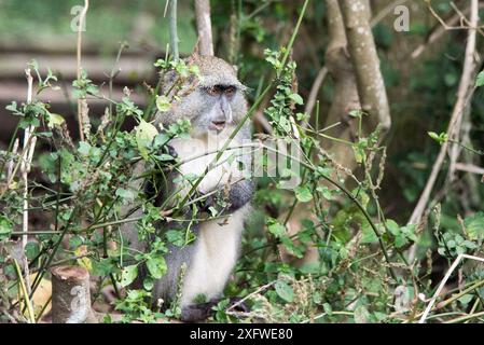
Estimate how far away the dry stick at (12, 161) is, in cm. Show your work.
Endpoints: (17, 138), (8, 183)
Actual size: about 20.7 cm
Size in the image = sqrt((17 - 8)^2 + (183 - 138)^2) = 46 px
Focal length: about 910 px
Distance from the camera = focal length * actual size / size in the image = 910 * 20.7 / 46 = 409.5 cm
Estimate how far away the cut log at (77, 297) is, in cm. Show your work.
Endpoints: (74, 265), (74, 323)
Actual size: about 25.6 cm
Size in the image = 323 - 265 = 58 px
Distance from the camera = focal length * actual size / size in the image = 910 * 25.6 / 58 = 401.7 cm
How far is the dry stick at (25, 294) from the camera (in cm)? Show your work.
Endpoints: (17, 259), (32, 322)
Actual size: about 28.1 cm
Size in the image = sqrt((32 - 17)^2 + (322 - 259)^2) = 65 px
Distance from the camera = focal length * actual size / size in the image = 910 * 28.1 / 65 = 393.4 cm
